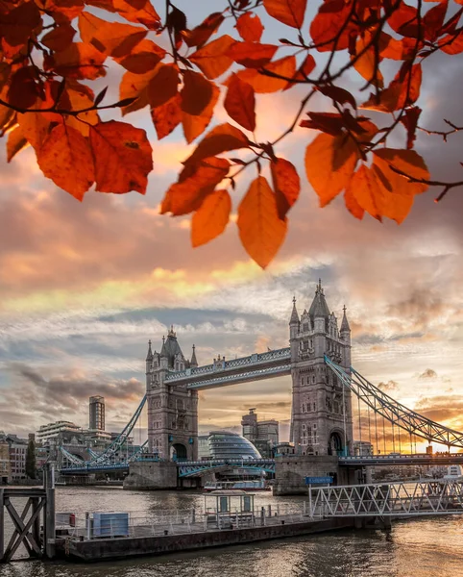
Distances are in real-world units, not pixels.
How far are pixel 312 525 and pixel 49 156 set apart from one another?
29.1m

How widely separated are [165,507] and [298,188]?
4934 centimetres

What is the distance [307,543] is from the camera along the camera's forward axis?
83.5ft

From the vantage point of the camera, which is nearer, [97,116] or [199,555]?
[97,116]

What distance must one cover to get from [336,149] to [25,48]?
23.4 inches

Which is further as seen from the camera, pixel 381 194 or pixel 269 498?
pixel 269 498

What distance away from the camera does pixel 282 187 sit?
1163mm

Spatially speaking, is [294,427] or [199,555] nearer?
[199,555]

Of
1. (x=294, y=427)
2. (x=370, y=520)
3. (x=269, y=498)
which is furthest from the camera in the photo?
(x=294, y=427)

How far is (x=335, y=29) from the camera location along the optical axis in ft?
3.89

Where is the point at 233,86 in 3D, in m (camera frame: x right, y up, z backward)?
(0.00, 0.34, -1.13)

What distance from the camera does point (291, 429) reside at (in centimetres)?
6681

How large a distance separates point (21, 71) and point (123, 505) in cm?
5315

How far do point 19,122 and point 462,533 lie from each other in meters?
33.3

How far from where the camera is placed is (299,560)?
22.0m

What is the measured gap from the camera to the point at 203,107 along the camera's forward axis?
1.11m

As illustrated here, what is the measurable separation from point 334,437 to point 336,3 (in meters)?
68.3

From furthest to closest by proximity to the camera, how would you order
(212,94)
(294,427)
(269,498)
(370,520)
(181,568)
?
1. (294,427)
2. (269,498)
3. (370,520)
4. (181,568)
5. (212,94)

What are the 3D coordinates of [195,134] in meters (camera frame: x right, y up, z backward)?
(-0.06, 0.28, -1.21)

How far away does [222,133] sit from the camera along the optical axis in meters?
1.08

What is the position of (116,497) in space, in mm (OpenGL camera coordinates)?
(-10609, -19309, -62250)

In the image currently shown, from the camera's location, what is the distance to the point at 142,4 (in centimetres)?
120

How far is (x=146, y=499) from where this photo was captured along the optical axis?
57688mm
